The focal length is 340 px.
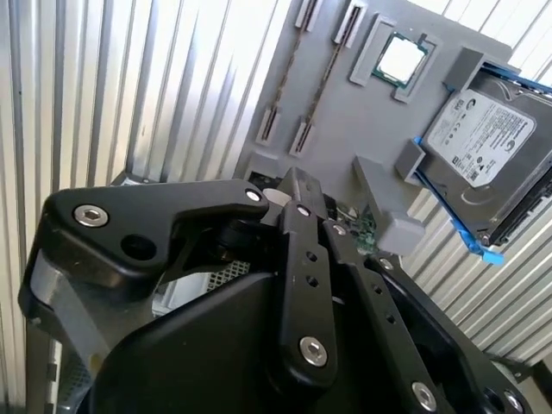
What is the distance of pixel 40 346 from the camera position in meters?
0.556

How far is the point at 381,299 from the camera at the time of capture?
0.295ft

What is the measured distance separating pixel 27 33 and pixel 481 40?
0.421 metres

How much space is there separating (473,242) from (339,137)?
0.165 metres

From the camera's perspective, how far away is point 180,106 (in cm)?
35.0

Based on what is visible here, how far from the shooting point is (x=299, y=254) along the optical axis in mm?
94

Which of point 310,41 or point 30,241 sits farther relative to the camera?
point 30,241

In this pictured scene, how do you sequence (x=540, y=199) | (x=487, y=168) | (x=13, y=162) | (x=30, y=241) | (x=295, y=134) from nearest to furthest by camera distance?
(x=540, y=199) < (x=487, y=168) < (x=295, y=134) < (x=13, y=162) < (x=30, y=241)

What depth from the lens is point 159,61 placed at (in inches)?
12.91

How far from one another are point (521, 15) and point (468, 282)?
0.327 metres

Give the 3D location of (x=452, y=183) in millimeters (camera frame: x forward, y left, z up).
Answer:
(288, -151, 20)

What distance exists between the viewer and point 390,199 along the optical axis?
0.970 feet

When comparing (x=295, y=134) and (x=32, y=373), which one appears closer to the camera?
(x=295, y=134)

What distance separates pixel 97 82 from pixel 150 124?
0.063 metres

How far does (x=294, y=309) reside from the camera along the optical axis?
74 mm

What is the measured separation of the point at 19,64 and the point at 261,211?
35.9cm

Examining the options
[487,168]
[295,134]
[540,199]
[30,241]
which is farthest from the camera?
[30,241]

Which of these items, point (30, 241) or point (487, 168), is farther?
point (30, 241)

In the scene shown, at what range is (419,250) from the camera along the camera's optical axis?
44.3cm

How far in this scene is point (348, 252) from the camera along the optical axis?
0.109 meters

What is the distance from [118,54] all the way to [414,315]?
13.56 inches

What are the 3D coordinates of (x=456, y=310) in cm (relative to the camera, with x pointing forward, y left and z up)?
(49.8, -26.7, -15.3)

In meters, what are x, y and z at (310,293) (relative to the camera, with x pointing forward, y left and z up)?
(0.081, -0.009, -0.021)
